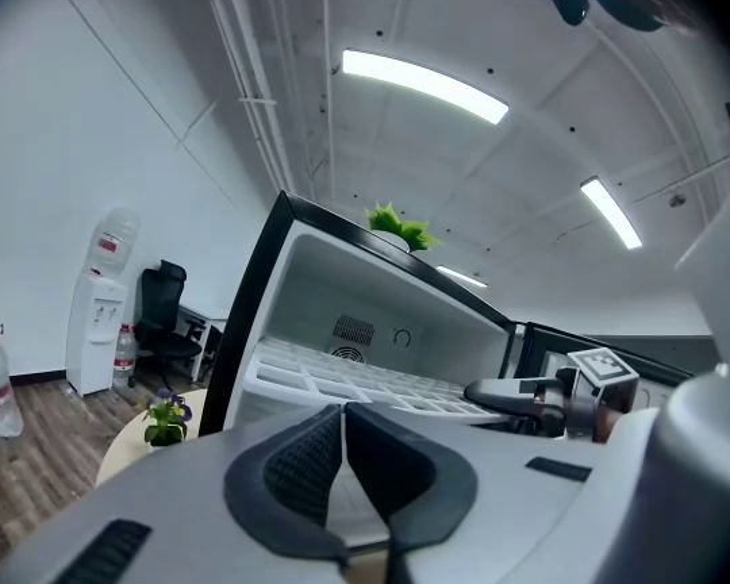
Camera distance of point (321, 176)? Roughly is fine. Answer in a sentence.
Measured from the camera, point (321, 176) is 3.7 m away.

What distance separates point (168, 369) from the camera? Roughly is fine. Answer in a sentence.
From the lens, point (168, 369) is about 1.5 m away.

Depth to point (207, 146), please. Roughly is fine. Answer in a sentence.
The camera sees point (207, 146) at a depth of 1.5 m.

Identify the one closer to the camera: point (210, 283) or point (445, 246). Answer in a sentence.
Looking at point (210, 283) and point (445, 246), what sits nearer the lens is point (210, 283).

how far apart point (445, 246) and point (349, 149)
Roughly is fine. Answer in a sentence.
The 3D distance between point (445, 246) and point (349, 149) comes to 3.2 m.

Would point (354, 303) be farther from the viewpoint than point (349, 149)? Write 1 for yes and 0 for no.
0

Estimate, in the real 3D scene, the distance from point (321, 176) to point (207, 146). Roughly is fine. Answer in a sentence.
The 3D distance between point (321, 176) and point (207, 146) comes to 2.4 m.

